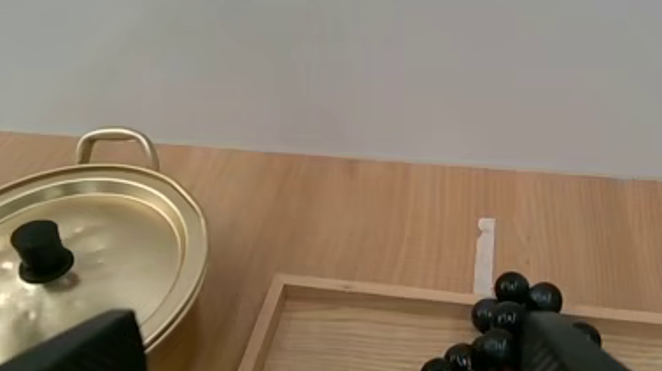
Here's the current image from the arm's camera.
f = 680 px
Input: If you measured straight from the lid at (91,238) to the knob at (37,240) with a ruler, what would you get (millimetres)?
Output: 36 millimetres
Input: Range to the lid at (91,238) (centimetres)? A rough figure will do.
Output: 38 centimetres
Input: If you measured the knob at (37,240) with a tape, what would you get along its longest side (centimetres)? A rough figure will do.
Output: 3 centimetres
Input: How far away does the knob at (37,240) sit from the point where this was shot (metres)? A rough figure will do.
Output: 0.34 metres
